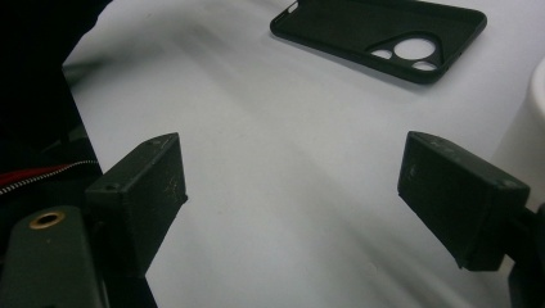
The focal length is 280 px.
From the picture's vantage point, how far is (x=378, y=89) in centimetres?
20.0

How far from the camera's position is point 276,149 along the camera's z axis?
19.4 centimetres

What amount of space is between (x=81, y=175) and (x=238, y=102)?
0.16m

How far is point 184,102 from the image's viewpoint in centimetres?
25.3

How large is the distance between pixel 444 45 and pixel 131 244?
0.760 feet

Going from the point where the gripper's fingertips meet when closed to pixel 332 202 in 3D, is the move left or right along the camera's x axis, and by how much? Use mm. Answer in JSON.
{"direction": "right", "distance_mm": 26}

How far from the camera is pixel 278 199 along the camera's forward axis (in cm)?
17.2

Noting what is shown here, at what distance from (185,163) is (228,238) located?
0.238 feet

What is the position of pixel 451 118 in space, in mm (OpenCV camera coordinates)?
(110, -22, 171)

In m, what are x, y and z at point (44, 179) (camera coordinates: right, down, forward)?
(-0.198, 0.022, 0.241)

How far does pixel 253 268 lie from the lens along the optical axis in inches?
5.99

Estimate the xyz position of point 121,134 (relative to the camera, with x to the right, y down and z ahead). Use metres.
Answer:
(-0.137, -0.018, 0.253)

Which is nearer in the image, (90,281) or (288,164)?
(90,281)

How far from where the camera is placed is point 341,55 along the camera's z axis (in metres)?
0.23

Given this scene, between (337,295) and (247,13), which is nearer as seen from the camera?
(337,295)

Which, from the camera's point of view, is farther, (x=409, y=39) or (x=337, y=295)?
(x=409, y=39)

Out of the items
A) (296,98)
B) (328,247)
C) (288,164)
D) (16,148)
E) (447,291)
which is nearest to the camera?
(447,291)

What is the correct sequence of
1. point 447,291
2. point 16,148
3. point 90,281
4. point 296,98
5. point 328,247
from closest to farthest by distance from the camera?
point 90,281
point 447,291
point 328,247
point 296,98
point 16,148

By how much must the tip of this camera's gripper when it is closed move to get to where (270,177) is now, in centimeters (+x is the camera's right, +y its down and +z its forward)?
(-1.0, 0.9, 7.0)

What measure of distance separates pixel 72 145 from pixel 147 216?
0.30 m

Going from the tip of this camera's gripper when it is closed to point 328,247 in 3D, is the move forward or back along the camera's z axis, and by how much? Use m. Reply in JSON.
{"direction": "forward", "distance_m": 0.035}

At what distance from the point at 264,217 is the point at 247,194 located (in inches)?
0.81

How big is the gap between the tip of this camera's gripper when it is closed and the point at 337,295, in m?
0.07

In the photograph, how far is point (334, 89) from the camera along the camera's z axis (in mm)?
211

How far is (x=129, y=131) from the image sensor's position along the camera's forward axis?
9.89 inches

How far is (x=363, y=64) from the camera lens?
0.22 m

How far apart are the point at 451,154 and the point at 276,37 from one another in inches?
8.90
